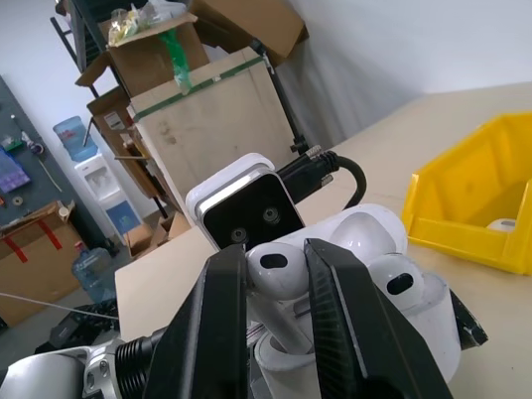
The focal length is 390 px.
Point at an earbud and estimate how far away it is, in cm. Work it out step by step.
Location: (277, 268)
Edge pixels: (273, 242), (282, 299)
Size in the image = sqrt((282 - 273)^2 + (299 - 242)^2) = 58 px
True size: about 1.5 cm
Distance = focal length * true size / size in the image = 390 * 1.5 / 58 = 10.1 cm
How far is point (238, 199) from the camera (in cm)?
17.9
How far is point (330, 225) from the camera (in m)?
0.12
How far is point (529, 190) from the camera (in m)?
0.28
